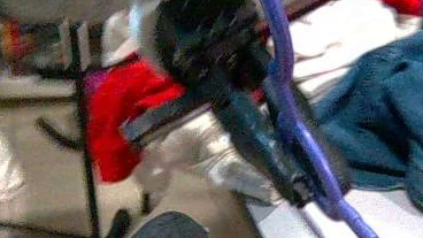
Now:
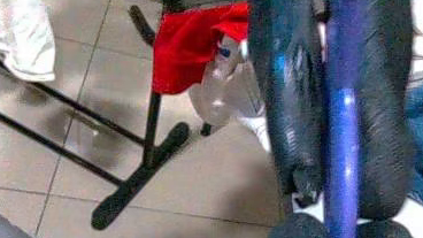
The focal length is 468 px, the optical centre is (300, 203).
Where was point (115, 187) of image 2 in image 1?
out of view
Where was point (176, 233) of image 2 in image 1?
out of view
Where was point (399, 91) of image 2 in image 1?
moved
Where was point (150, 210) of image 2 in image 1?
out of view
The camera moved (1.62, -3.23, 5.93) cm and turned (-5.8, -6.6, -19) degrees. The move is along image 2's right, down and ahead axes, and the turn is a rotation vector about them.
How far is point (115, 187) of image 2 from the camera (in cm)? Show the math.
In image 1: out of view, so can't triangulate
Depth ≈ 107.8 cm
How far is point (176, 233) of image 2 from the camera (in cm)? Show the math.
In image 1: out of view, so can't triangulate
Depth ≈ 105.3 cm
